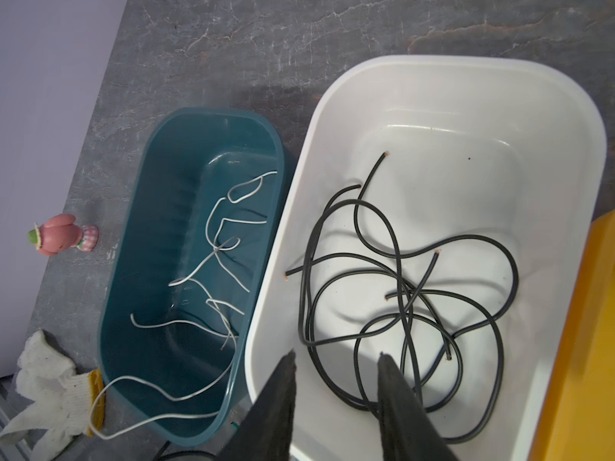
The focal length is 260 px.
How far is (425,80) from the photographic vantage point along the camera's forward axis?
161 mm

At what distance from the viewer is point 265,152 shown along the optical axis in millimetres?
265

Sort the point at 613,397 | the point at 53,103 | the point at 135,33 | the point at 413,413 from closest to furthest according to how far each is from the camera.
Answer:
the point at 413,413, the point at 613,397, the point at 135,33, the point at 53,103

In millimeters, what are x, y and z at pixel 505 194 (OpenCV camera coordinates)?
(143, -25, 171)

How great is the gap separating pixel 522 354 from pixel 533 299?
0.093ft

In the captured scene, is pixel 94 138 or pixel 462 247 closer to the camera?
pixel 462 247

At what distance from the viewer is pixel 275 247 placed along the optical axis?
185 mm

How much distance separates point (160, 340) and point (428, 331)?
276mm

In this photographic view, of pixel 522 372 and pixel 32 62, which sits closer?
pixel 522 372

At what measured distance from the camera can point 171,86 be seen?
371 millimetres

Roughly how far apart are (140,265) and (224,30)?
0.932 feet

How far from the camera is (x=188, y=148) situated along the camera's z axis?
0.940 ft

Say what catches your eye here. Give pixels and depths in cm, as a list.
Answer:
- white tub [541, 119]: 13.6 cm

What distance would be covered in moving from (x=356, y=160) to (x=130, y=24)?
46.3 centimetres

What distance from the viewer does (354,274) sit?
0.719 feet

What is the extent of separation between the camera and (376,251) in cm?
20.8

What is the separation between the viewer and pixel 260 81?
0.297m

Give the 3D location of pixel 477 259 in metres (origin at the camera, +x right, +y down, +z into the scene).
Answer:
(0.124, 0.020, 0.175)
